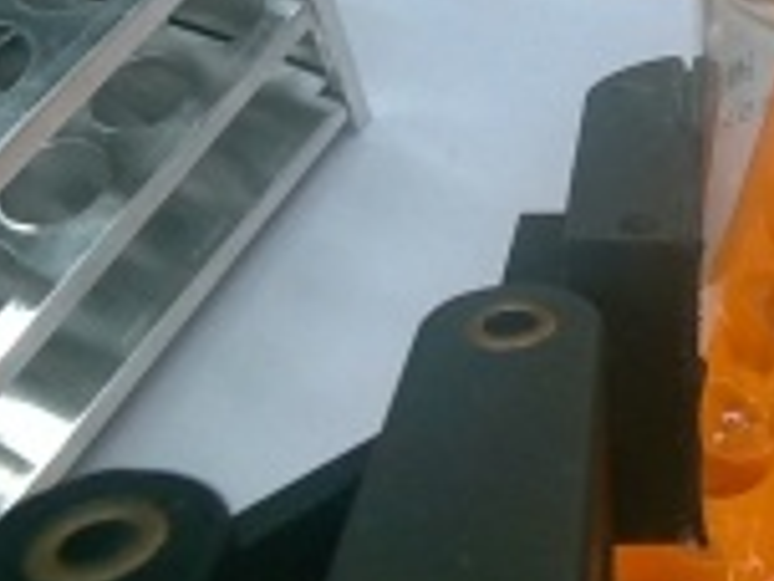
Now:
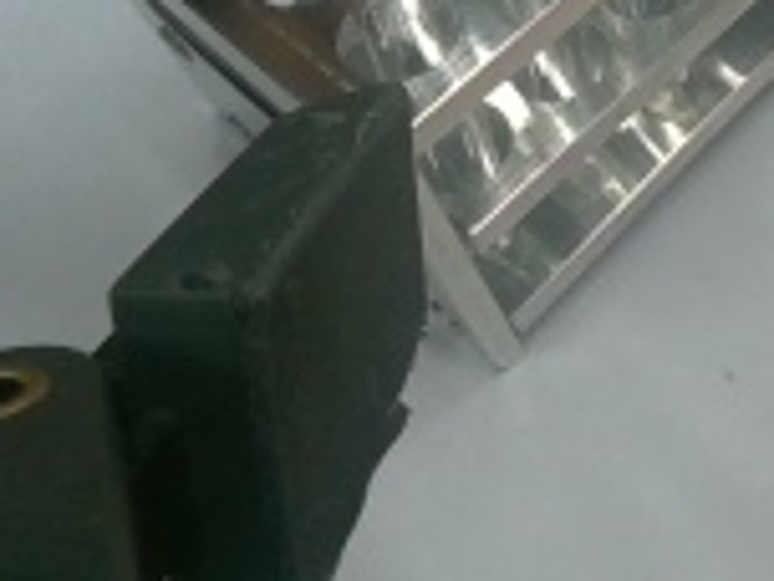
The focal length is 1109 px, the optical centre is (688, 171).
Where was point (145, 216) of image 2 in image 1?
out of view
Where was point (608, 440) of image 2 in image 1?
out of view
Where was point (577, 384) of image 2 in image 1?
out of view
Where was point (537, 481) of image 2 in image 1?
out of view
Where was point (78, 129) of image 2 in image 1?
out of view
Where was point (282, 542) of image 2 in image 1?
on the gripper
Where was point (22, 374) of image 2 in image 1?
on the gripper
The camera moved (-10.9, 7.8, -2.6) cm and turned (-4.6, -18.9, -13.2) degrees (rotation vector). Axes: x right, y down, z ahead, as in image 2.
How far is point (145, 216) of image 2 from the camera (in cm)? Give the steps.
Same point in image 1: out of view, so can't triangulate
Depth by eye: about 24.1 cm
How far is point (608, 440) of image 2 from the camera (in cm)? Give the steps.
Same point in image 1: out of view, so can't triangulate
Depth by eye: about 20.1 cm
